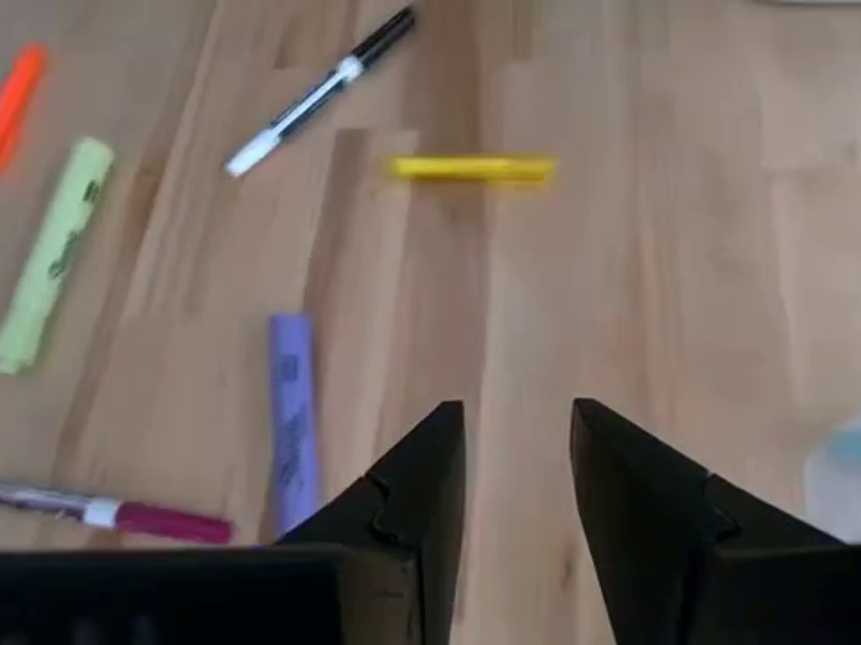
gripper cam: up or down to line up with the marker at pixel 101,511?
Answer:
Down.
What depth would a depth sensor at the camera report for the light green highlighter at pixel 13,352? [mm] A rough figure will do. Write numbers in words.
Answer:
Two hundred fifty-eight millimetres.
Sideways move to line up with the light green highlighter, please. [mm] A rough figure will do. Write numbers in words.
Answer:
Left two hundred sixteen millimetres.
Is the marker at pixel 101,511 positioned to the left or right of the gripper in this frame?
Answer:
Left.
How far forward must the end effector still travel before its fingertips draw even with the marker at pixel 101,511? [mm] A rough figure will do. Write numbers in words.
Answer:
Ninety-eight millimetres.
